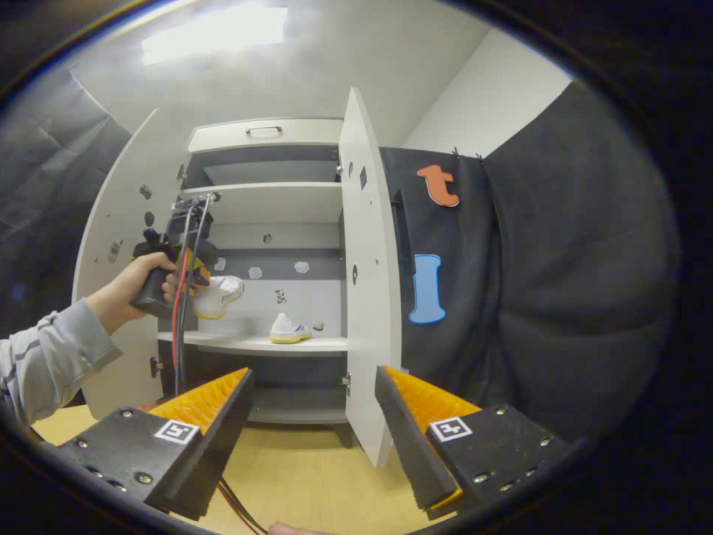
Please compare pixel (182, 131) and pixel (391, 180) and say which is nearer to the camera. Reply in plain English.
Pixel (182, 131) is closer.
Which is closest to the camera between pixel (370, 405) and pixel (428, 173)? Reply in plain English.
Pixel (370, 405) is nearer.
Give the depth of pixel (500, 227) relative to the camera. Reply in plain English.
It's roughly 1043 mm from the lens.
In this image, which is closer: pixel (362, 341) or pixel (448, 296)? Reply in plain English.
The nearer one is pixel (362, 341).
